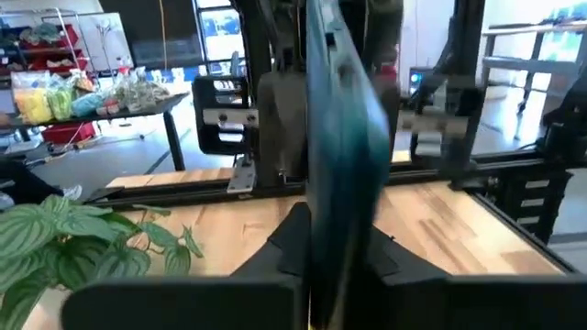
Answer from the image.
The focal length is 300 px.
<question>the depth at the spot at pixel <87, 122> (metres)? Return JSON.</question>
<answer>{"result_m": 1.811}</answer>
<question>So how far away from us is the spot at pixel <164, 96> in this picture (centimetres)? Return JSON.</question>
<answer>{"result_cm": 214.0}</answer>
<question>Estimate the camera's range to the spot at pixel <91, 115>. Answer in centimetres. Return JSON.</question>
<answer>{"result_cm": 179.3}</answer>
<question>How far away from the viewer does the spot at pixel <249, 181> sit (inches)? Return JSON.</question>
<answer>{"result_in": 24.6}</answer>
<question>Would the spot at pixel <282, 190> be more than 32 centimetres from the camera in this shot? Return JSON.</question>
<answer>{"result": true}</answer>
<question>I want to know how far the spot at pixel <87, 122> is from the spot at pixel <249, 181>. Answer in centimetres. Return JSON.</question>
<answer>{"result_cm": 170.4}</answer>
